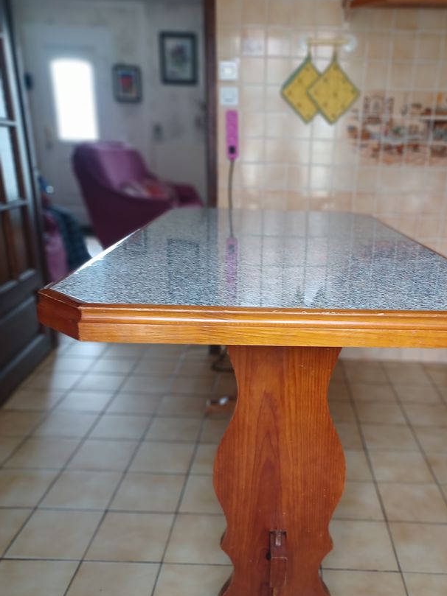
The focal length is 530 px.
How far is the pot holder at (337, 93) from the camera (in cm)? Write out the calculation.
Edges: (335, 53), (330, 124)
True span: about 30.3 cm
Span in the image = sqrt((335 - 330)^2 + (124 - 53)^2) = 71 px
Depth = focal length * true span / span in the image = 530 * 30.3 / 71 = 226.2 cm
